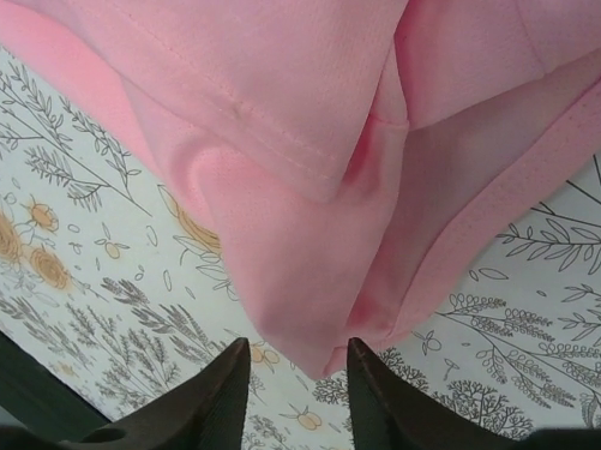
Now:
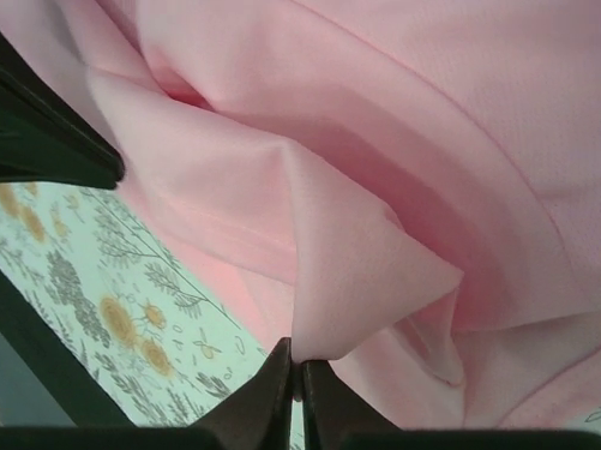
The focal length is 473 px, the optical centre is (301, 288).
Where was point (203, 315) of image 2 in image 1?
[104, 205]
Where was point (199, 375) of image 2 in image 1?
[105, 280]
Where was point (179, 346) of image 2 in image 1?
[77, 249]
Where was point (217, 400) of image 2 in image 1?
[129, 309]
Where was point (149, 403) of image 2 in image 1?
[46, 326]
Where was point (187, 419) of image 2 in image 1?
[94, 336]
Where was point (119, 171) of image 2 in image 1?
moved
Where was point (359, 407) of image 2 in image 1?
on the gripper
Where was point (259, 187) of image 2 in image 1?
out of view
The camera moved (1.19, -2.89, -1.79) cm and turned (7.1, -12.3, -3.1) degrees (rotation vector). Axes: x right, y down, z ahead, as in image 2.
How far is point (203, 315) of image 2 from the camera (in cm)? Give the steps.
Match in image 1: (104, 205)
Lens distortion: small
Without the rotation = (104, 205) rotated by (-7.1, 12.3, 3.1) degrees = (220, 261)
Shift in y = 261 - 315 = -54 px
Pixels from centre = 261 - 288 = -27 px
Depth = (focal length * move down - pixels from centre * move ahead) / shift = (473 * (-2.89) - (-27) * (-1.79)) / (-54) = (-1366.97 - 48.33) / (-54) = -1415.3 / (-54) = 26.2 cm
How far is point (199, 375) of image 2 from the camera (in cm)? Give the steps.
Match in image 1: (105, 280)
Lens distortion: small
Without the rotation = (105, 280) rotated by (-7.1, 12.3, 3.1) degrees = (214, 330)
Shift in y = 330 - 375 = -45 px
Pixels from centre = 330 - 288 = 42 px
Depth = (focal length * move down - pixels from centre * move ahead) / shift = (473 * (-2.89) - 42 * (-1.79)) / (-45) = (-1366.97 - (-75.18)) / (-45) = -1291.79 / (-45) = 28.7 cm
